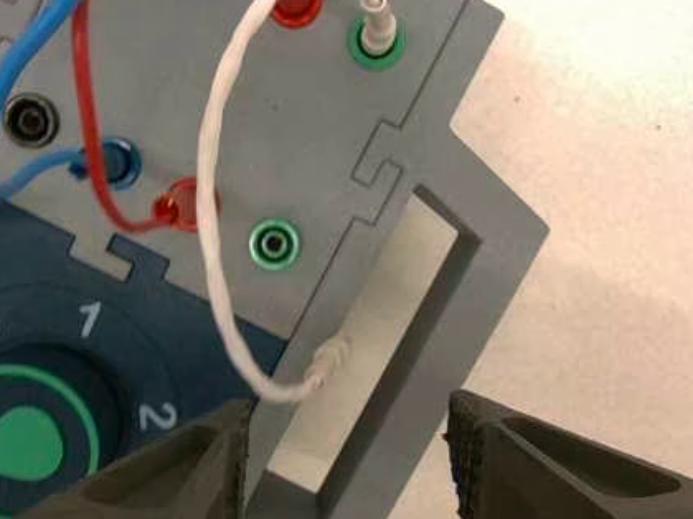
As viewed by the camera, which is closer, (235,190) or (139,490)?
(139,490)

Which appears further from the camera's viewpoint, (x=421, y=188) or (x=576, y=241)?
(x=576, y=241)

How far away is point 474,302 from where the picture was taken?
0.19 meters

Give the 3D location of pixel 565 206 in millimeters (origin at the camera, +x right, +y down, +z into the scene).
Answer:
(83, -20, 272)

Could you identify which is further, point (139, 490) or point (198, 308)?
point (198, 308)

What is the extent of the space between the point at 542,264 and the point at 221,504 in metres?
0.19

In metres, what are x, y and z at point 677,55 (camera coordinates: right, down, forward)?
(0.121, -0.075, 0.267)

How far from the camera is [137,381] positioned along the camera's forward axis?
0.607ft

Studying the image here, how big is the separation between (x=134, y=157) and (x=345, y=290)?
0.06 m

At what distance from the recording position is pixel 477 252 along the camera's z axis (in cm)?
18.5

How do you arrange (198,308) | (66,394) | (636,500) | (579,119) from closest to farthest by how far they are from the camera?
(636,500), (66,394), (198,308), (579,119)

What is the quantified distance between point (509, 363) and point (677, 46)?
0.436ft

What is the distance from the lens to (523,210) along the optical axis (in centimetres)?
18.5

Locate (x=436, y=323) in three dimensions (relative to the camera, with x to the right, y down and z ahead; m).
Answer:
(0.024, 0.017, 0.188)

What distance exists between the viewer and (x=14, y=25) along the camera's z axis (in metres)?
0.17

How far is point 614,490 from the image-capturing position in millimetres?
92

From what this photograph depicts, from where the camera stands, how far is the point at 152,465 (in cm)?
9.7

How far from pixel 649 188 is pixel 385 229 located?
0.454ft

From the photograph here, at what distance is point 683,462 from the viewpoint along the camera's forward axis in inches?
11.31

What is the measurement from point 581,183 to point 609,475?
192 mm

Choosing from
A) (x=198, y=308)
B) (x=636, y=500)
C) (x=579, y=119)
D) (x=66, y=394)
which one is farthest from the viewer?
(x=579, y=119)

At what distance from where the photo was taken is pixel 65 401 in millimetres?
165

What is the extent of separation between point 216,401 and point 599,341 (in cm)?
16.3
